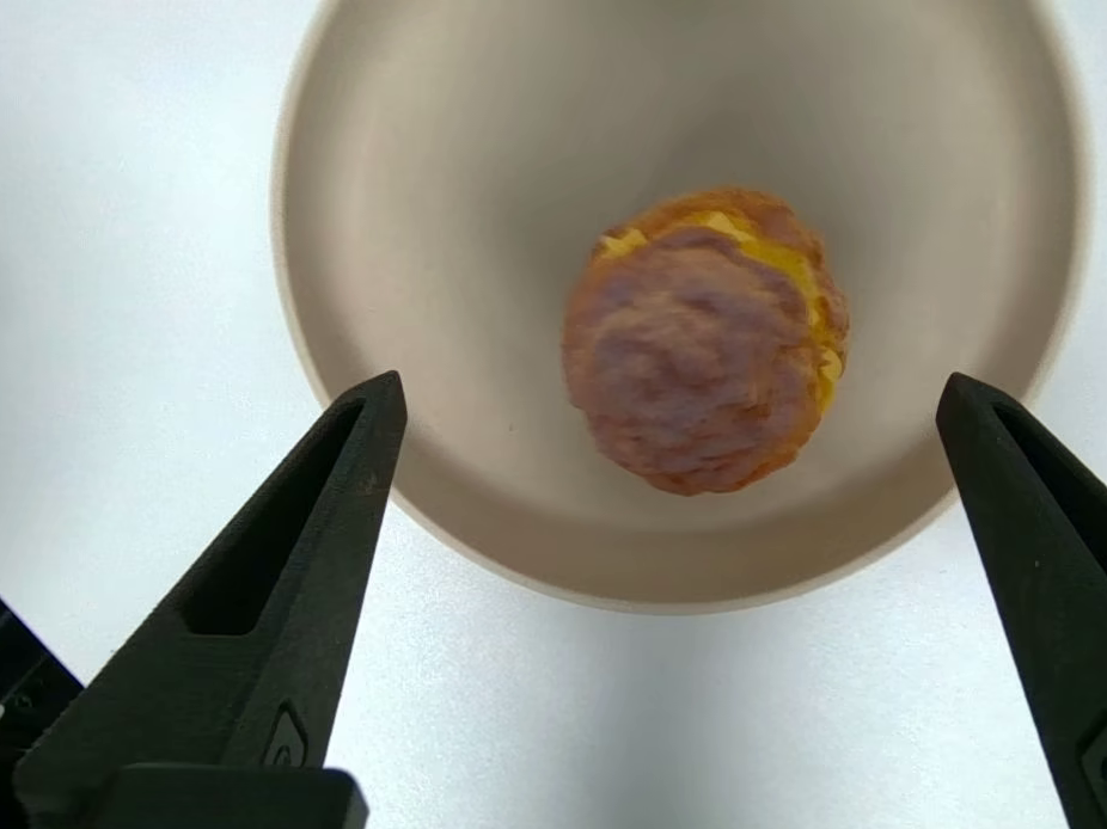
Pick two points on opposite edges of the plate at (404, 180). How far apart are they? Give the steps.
Physical span ≈ 21.6 cm
Opposite edges: (287, 306), (1064, 306)
Span in the image = 1064 − 287 = 777 px
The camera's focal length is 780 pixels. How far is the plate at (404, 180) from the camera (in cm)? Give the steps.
Distance from the camera = focal length × physical span / span in the image = 780 × 21.6 / 777 = 21.7 cm
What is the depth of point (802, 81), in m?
0.24
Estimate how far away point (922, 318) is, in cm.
23.7
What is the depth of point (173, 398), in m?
0.26
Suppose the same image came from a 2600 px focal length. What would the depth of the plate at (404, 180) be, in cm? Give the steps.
Distance from the camera = focal length × physical span / span in the image = 2600 × 21.6 / 777 = 72.3 cm
